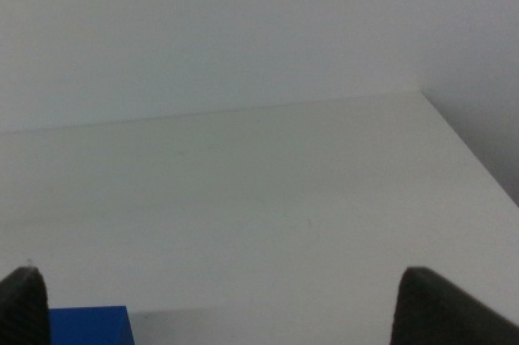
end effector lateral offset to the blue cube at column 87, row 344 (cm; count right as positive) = -5.6
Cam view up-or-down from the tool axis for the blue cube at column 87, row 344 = down
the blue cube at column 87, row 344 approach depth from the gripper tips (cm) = 13.3
